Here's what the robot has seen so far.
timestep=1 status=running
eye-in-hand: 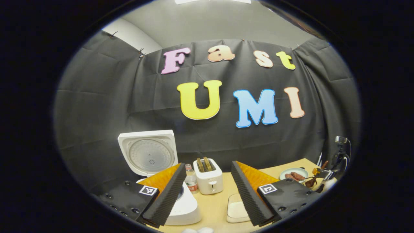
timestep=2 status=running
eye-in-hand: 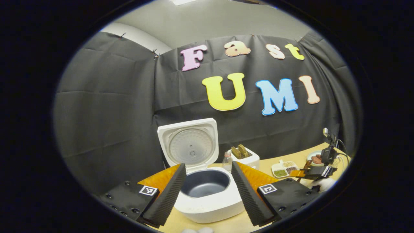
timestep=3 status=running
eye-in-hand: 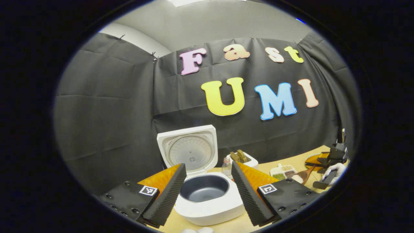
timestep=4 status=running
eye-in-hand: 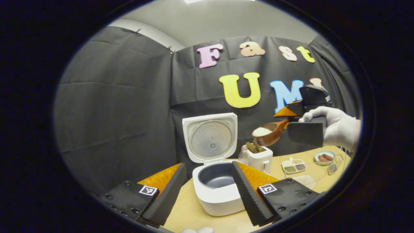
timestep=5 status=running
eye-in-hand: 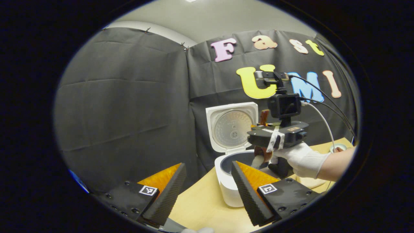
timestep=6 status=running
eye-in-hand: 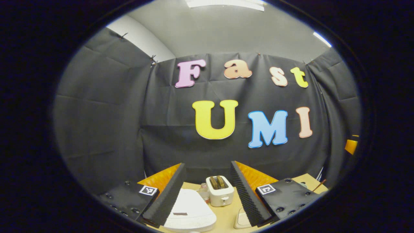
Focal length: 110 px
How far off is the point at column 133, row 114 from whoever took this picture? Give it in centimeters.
75.3 centimeters or so.
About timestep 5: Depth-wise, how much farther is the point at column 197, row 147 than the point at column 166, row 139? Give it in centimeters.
29.1 centimeters farther.
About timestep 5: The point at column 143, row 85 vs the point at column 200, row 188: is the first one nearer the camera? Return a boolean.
false
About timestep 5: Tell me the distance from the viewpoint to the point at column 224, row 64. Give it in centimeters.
About 90.9 centimeters from the camera.
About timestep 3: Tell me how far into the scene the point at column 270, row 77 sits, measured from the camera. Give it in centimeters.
It's about 73.0 centimeters away.
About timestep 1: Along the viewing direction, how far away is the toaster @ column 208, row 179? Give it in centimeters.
It's 42.5 centimeters away.
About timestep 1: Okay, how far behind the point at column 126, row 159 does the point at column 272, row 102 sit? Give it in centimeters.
38.2 centimeters behind.
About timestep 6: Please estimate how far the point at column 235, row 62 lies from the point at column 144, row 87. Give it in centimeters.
Roughly 96.5 centimeters in a straight line.
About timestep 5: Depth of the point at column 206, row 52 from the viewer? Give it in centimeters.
Around 100.4 centimeters.
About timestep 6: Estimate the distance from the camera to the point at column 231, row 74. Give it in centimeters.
Approximately 84.6 centimeters.
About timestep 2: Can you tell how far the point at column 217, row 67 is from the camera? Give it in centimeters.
It's 84.7 centimeters away.
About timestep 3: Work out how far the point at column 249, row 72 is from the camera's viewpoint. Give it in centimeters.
Close to 78.2 centimeters.
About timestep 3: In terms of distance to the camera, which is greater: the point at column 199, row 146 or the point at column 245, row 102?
That would be the point at column 245, row 102.
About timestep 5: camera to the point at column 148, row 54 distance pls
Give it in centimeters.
Its depth is about 65.7 centimeters.
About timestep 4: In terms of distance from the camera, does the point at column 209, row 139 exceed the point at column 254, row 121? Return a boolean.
false
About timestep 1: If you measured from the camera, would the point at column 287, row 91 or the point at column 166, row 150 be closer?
The point at column 166, row 150, it seems.
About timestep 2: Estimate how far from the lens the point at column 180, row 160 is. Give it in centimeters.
45.3 centimeters.
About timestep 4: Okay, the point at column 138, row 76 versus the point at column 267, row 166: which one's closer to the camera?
The point at column 267, row 166, I think.
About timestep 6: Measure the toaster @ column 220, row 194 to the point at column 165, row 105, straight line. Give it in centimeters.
Looks like 87.6 centimeters.
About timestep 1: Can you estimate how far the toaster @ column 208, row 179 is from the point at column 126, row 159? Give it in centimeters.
Close to 41.5 centimeters.
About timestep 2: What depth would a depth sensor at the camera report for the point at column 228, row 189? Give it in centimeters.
Depth: 28.2 centimeters.
